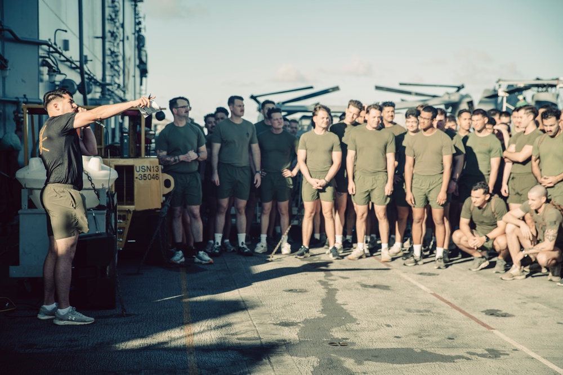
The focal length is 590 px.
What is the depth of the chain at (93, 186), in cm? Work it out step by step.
Edge pixels: (84, 169), (100, 199)
Actual size: about 37.0 cm
Size in pixels = sqrt((100 - 84)^2 + (199 - 169)^2) = 34 px
Depth = focal length * actual size / size in pixels = 590 * 37.0 / 34 = 642.1 cm
